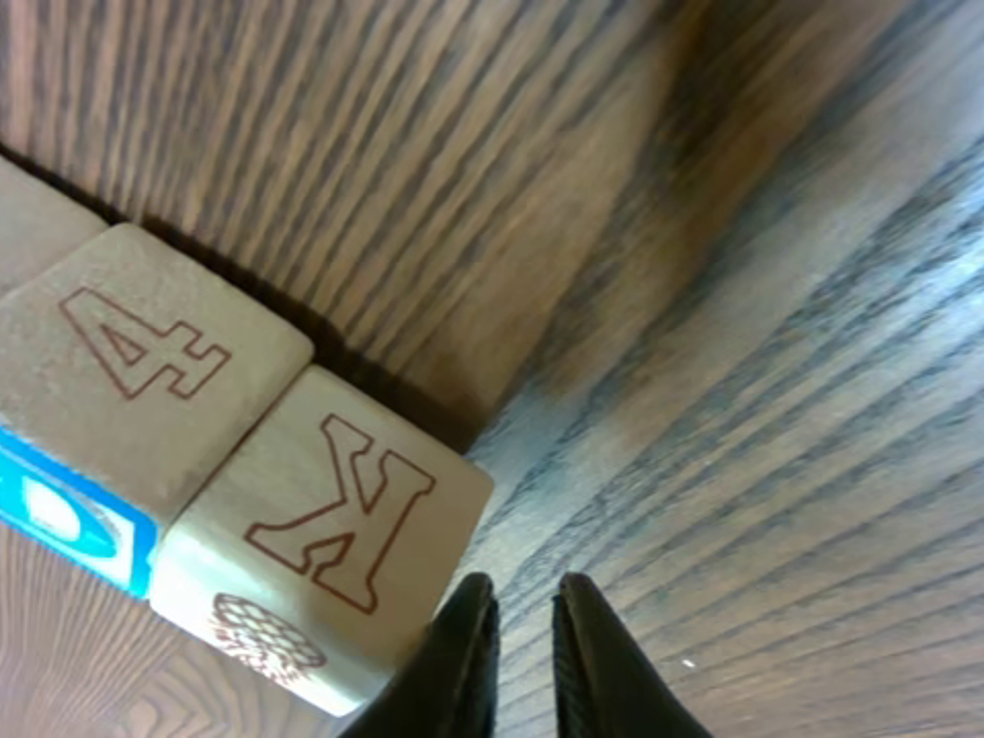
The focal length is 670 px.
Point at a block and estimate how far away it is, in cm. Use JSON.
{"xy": [314, 544], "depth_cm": 8.0}
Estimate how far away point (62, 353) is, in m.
0.078
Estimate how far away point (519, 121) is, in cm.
6.6
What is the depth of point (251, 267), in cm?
9.0
